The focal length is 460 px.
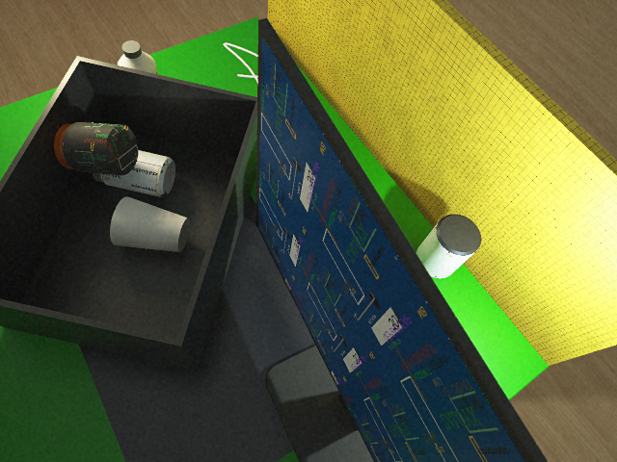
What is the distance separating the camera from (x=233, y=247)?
0.780m

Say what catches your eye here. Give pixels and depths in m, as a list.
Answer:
- cup [147,226]: 0.706 m
- jar [96,147]: 0.670 m
- can [449,245]: 0.710 m

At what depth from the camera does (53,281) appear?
72.5 cm

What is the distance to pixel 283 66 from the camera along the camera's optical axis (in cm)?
37.1

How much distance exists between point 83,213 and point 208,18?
5.537 feet

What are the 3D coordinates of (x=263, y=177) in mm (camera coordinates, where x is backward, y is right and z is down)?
(-564, -56, -66)

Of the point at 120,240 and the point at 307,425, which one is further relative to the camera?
the point at 120,240

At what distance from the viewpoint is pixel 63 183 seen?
74.8 centimetres

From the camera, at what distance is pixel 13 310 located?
1.798 ft

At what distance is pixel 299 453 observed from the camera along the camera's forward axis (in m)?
0.647

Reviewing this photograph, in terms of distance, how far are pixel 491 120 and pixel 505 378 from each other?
411 millimetres

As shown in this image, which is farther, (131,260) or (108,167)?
(131,260)

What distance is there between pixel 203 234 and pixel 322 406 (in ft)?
1.130

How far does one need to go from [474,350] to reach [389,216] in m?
0.101

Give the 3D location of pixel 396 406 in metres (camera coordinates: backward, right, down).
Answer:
(-0.426, 0.082, 0.164)

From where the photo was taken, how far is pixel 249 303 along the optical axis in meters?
0.746

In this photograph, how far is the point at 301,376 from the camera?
69.4cm
